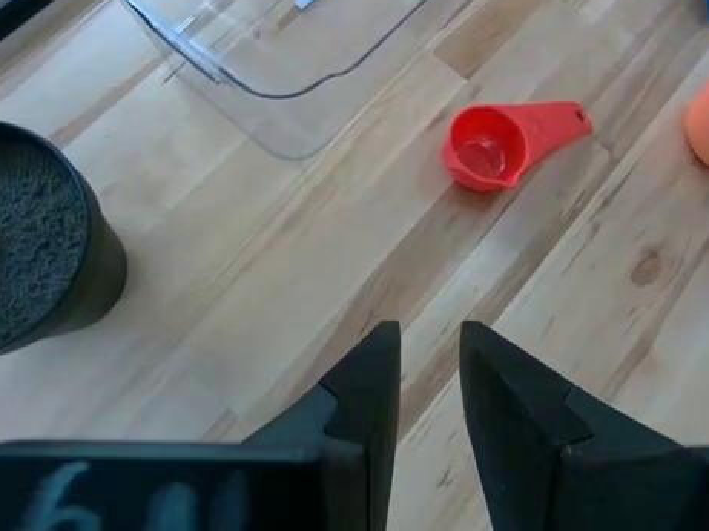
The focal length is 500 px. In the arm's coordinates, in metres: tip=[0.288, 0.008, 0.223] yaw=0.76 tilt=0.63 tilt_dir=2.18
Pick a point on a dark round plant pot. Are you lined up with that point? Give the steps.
Dark round plant pot: pixel (95, 287)
Going straight down, the gripper lands at: (369, 380)
Offset right in the image ≈ -0.158 m
Offset up in the image ≈ 0.048 m
Image right, in the arm's axes = (cos(yaw), sin(yaw)) = (cos(0.76), sin(0.76)) = (0.725, 0.689)
Image up, in the arm's axes = (-sin(yaw), cos(yaw)) = (-0.689, 0.725)
Move = offset right · image right + offset up · image up = -0.158 · (0.725, 0.689) + 0.048 · (-0.689, 0.725) = (-0.148, -0.074) m
New position = tip + move = (0.288, 0.008) + (-0.148, -0.074) = (0.140, -0.066) m
Distance to move = √((-0.148)² + (-0.074)²) = 0.165 m
Lined up (within 0.02 m)? 0.165 ≥ 0.02, so no
